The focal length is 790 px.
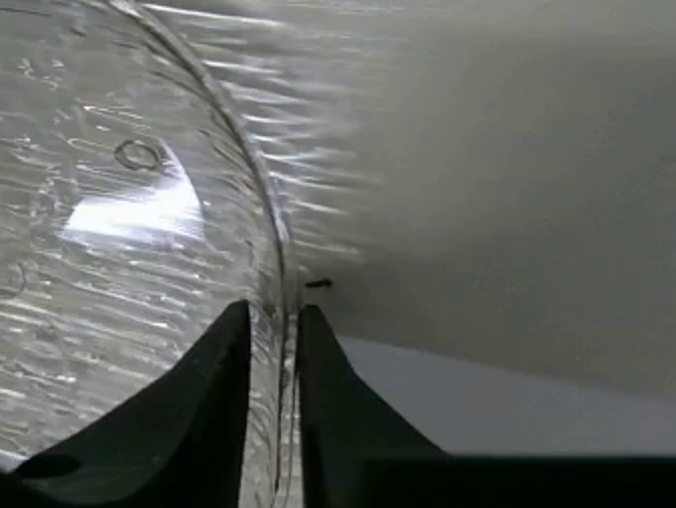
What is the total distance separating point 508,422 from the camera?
0.150m

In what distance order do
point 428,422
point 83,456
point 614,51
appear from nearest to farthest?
point 83,456 → point 614,51 → point 428,422

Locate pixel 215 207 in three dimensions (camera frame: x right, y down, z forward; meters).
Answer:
(-0.023, -0.009, 0.144)

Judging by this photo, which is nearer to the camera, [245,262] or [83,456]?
[83,456]

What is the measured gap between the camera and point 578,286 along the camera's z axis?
0.439 feet

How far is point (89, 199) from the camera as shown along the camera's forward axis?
15.0 centimetres

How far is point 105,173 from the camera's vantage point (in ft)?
0.479

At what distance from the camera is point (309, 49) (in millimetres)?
127

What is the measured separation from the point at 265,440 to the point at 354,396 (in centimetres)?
7.3

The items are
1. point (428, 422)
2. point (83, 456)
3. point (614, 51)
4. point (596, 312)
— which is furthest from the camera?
point (428, 422)

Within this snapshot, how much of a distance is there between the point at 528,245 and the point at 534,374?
0.026 m

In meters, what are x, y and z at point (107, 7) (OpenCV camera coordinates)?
(-0.040, -0.042, 0.132)

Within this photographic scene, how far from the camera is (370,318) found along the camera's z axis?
148 millimetres

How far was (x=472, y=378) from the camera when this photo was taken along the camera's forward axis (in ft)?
0.485

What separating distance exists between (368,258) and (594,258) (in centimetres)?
3.8

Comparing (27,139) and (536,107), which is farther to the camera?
(27,139)

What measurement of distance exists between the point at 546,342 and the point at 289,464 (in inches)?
2.45

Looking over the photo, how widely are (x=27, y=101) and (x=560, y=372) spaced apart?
109 mm

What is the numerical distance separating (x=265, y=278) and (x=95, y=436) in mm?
65

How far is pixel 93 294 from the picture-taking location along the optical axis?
0.160 meters

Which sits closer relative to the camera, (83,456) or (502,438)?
(83,456)

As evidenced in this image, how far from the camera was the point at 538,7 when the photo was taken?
4.53 inches

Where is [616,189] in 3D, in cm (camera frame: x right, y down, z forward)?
(4.4, -1.0, 12.5)
